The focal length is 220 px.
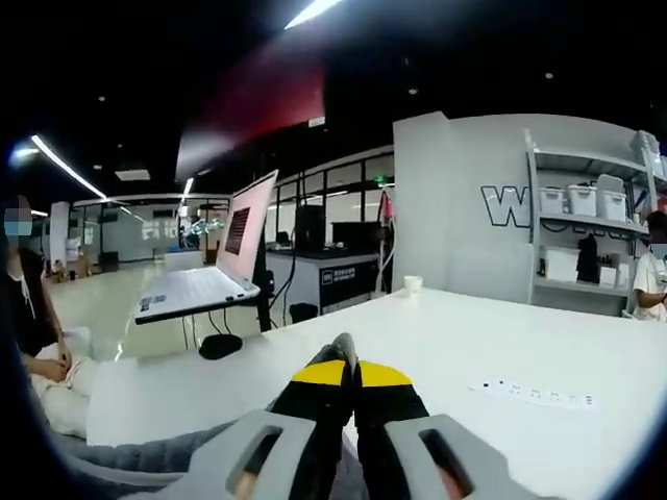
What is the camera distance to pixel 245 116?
0.36 meters

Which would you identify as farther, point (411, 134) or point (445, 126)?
point (411, 134)

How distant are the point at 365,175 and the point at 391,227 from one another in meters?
1.64

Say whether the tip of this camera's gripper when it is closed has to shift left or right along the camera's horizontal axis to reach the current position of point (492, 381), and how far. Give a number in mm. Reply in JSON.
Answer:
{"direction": "right", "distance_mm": 243}

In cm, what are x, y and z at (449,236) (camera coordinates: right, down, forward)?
(113.1, -25.7, 221.9)

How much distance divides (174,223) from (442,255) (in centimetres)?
565.1

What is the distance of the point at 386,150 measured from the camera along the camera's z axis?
3322 millimetres

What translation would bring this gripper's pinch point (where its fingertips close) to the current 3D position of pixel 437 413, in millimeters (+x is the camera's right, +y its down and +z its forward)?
(116, 159, 107)

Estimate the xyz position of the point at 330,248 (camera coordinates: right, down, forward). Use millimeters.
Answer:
(-194, -149, 2740)

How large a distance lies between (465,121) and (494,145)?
0.48 m

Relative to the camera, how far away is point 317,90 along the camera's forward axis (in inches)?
11.47

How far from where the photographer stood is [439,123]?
2.12 meters

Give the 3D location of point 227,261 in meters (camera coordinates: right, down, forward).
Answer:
(-0.313, 0.004, 0.520)

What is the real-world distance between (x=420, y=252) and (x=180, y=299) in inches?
94.92

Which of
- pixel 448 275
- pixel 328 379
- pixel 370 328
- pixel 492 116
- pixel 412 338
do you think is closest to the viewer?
pixel 328 379

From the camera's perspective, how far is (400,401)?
0.07 metres

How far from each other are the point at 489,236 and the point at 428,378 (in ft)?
7.51

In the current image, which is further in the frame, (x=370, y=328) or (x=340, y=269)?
(x=340, y=269)

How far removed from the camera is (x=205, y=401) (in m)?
0.23

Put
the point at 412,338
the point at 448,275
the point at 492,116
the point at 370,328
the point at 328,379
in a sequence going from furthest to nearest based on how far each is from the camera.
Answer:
the point at 492,116 → the point at 448,275 → the point at 370,328 → the point at 412,338 → the point at 328,379

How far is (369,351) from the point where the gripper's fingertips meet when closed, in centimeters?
33.5

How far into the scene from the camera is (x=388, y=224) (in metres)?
2.55

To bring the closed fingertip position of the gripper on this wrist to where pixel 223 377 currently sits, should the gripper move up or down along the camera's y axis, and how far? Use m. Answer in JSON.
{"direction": "down", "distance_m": 0.147}

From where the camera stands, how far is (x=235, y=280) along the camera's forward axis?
1.468 ft

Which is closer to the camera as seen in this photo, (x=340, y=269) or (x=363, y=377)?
(x=363, y=377)

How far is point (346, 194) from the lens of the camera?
4.06 meters

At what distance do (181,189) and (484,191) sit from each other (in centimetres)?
625.3
